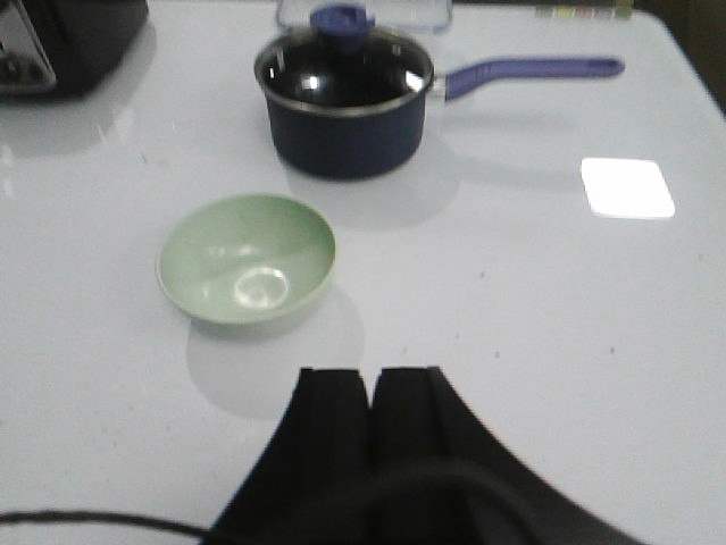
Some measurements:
### Can you tell if the green bowl seen at column 249, row 261 is more than 37 inches away from the camera? Return a boolean.
false

### Can you tell if the surface at column 537, row 86 is more than 16 inches away from the camera? Return a boolean.
true

### Can you tell if the surface at column 139, row 94 is more than 60 inches away from the camera? Return a boolean.
false

